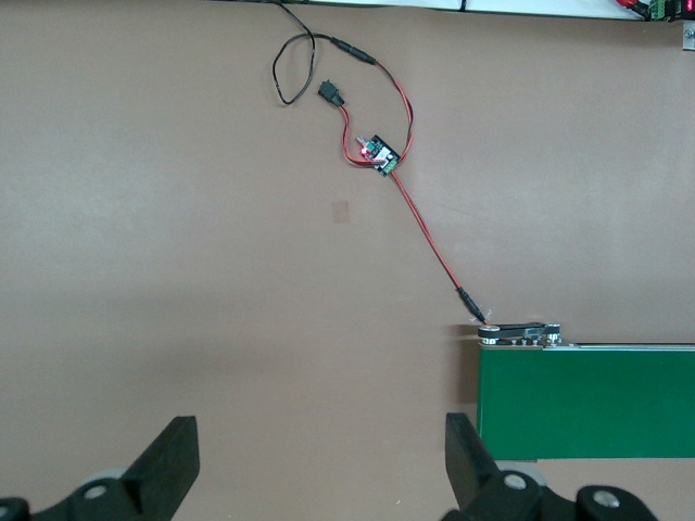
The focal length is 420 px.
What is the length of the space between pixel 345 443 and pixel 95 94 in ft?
1.97

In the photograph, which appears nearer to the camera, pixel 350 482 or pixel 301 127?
pixel 301 127

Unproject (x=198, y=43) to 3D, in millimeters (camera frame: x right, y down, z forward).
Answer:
(-208, -301, 568)

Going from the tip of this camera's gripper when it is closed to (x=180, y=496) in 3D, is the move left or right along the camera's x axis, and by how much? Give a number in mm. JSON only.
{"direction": "left", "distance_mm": 45}

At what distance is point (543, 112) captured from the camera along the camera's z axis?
0.59 meters

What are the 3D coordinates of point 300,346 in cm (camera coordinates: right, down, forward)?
(-7.3, 11.7, 60.4)

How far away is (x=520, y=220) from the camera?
60.3 cm

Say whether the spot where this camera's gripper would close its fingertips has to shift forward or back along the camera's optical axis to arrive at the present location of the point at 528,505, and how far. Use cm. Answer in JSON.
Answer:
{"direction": "back", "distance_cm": 6.9}

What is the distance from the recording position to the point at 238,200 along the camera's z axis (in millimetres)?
585

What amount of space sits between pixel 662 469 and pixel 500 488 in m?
0.74

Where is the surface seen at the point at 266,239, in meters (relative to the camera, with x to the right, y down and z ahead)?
(-0.118, -0.037, 0.591)

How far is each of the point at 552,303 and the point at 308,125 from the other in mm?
433

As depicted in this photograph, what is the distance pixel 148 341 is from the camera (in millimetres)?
594

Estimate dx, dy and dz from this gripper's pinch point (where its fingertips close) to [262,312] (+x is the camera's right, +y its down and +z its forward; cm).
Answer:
(-11.6, 0.4, 43.4)

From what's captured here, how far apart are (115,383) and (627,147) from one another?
2.653 ft

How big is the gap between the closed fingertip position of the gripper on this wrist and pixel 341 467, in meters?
0.51

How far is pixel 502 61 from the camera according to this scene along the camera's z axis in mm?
585

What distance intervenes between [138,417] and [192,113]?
43.7cm

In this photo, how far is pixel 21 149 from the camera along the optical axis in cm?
56.8

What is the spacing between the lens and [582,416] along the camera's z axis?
21.79 inches

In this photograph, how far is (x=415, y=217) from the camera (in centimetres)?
59.7

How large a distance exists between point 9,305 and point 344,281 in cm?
46.9

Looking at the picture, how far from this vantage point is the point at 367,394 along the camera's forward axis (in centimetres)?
61.2

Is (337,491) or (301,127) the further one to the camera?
(337,491)
